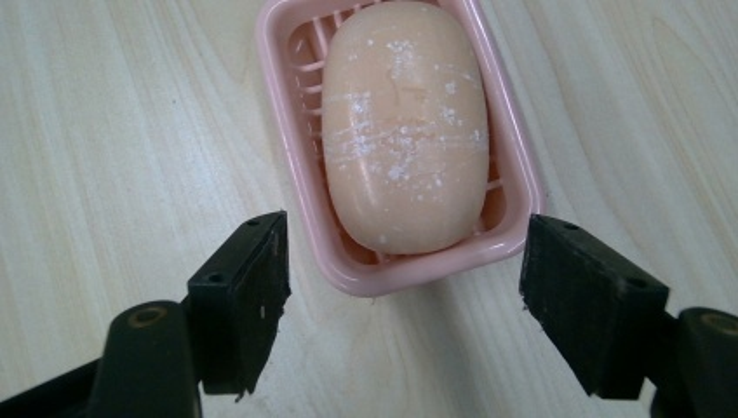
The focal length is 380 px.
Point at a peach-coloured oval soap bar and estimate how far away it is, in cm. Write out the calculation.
Position in the image: (406, 138)
Edge pixels: (322, 128), (486, 128)
Span in the image = 486 - 322 = 164 px
True span: about 5.6 cm
Depth = focal length * true span / span in the image = 380 * 5.6 / 164 = 13.0 cm
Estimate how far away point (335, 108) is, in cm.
13.0
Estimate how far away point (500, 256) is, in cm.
13.2
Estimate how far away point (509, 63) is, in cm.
17.1
